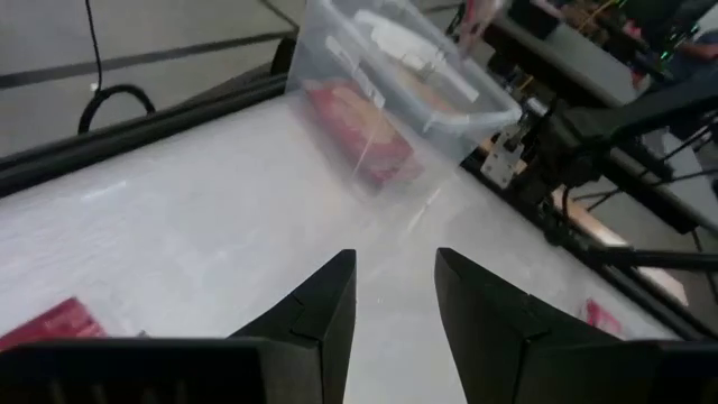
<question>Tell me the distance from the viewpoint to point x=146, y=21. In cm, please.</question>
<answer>183.9 cm</answer>
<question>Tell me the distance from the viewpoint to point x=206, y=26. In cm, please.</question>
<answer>206.0 cm</answer>
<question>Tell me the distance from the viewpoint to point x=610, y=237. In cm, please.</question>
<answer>61.6 cm</answer>
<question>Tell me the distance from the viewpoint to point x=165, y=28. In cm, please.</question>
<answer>187.0 cm</answer>
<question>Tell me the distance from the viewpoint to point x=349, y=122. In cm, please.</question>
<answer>48.5 cm</answer>
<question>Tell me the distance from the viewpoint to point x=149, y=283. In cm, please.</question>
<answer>26.7 cm</answer>
